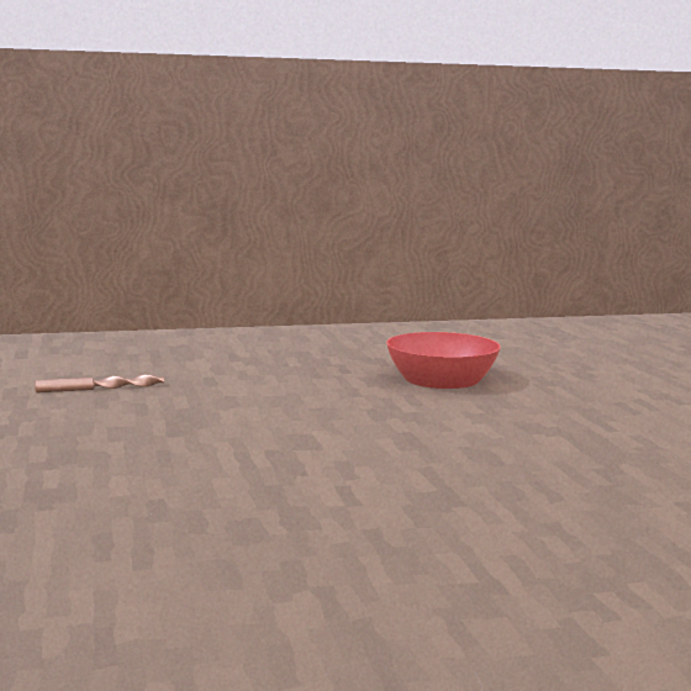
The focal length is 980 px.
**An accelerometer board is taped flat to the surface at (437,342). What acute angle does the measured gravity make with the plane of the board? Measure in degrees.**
22 degrees

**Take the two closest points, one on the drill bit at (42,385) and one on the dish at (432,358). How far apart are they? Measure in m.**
0.154 m

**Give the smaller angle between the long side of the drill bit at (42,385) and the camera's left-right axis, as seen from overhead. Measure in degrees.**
16 degrees

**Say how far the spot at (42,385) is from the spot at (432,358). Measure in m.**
0.255 m

